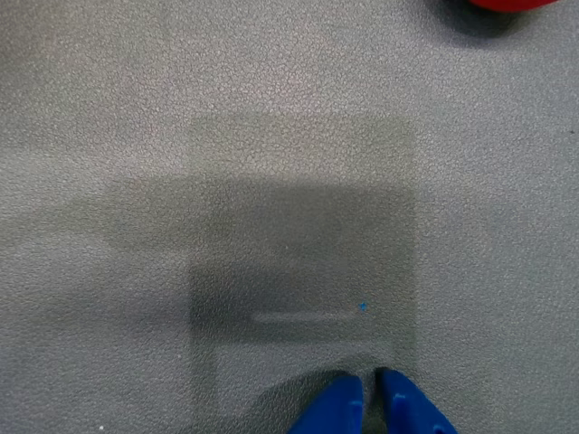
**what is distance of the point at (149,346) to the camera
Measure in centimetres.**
9.9 cm

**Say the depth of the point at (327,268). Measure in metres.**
0.102 m

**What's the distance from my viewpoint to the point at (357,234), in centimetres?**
10.3 cm

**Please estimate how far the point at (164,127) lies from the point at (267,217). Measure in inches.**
1.7 in

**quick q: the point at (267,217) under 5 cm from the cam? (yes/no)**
no

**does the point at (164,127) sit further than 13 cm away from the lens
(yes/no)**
no

